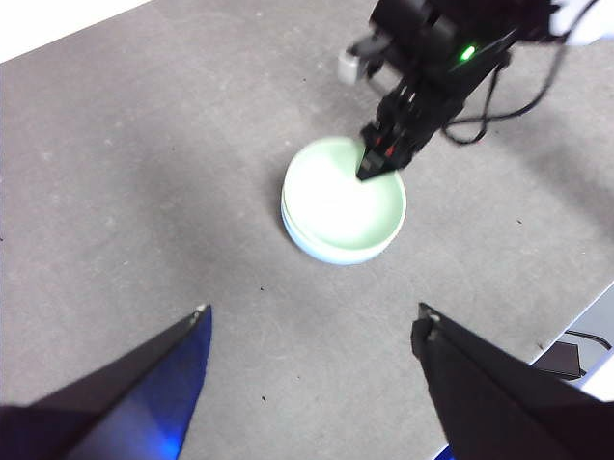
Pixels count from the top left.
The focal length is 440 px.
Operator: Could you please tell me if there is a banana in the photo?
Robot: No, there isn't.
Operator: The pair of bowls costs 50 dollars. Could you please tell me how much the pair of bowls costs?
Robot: The pair of bowls costs 50 dollars.
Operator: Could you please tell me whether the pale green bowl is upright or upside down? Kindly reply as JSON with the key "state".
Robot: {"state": "upright"}
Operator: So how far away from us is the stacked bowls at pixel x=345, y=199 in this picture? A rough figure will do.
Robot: Roughly 20 inches
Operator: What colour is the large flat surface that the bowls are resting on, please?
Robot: The surface is grey.
